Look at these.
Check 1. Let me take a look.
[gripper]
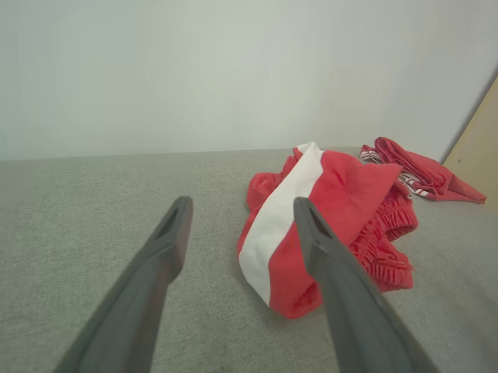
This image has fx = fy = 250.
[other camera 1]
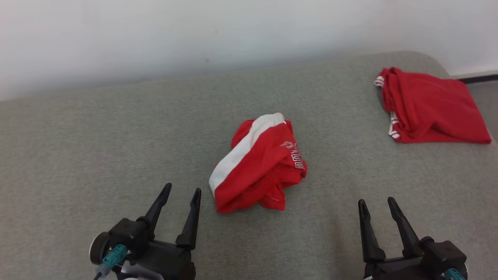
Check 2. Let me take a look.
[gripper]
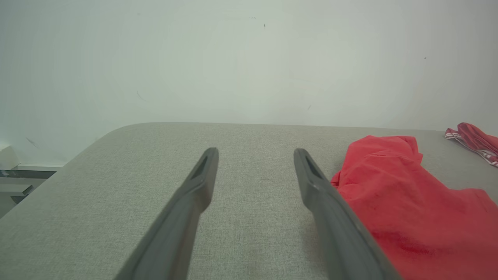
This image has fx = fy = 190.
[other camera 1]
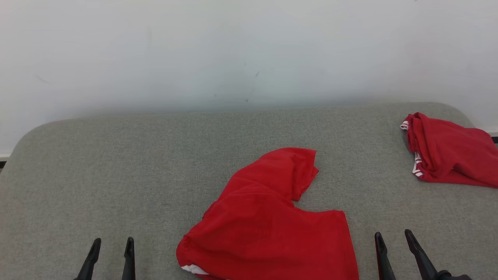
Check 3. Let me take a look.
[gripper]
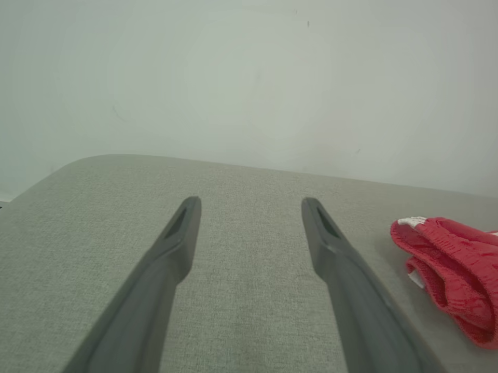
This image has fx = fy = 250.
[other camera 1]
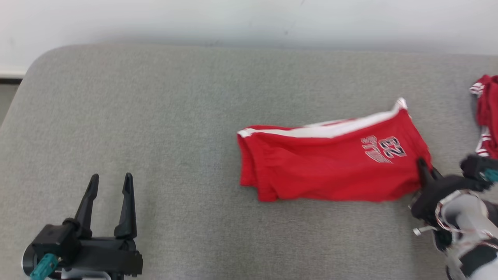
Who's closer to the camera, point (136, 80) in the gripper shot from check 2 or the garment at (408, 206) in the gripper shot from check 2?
garment at (408, 206) in the gripper shot from check 2

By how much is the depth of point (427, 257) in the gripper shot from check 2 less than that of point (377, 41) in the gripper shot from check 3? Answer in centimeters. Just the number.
32.7

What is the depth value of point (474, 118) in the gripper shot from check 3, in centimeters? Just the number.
58.6

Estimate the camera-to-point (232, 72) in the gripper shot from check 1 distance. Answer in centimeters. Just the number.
56.5

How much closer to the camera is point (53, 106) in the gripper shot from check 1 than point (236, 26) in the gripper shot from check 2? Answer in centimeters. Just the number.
12.0

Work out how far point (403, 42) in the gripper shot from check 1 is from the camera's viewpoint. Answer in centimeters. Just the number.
74.4

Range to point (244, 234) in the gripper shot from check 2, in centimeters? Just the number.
22.3

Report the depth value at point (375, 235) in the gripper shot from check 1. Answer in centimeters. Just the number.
20.4

